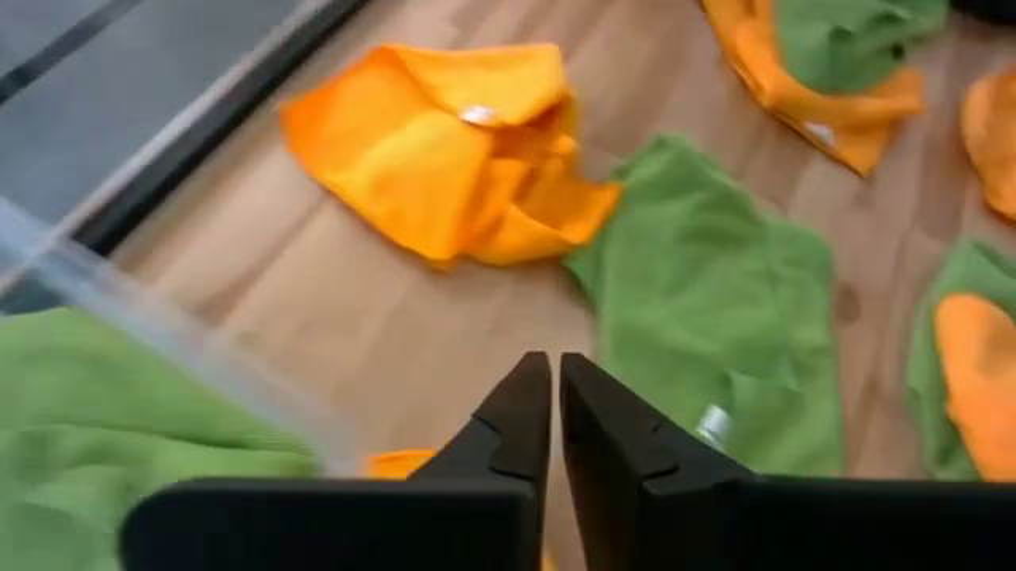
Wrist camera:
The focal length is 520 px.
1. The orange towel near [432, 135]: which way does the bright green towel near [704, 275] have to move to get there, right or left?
Left.
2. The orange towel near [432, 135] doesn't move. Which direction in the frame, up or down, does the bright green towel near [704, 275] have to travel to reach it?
Up.
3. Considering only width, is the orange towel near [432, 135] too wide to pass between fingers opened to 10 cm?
Yes.
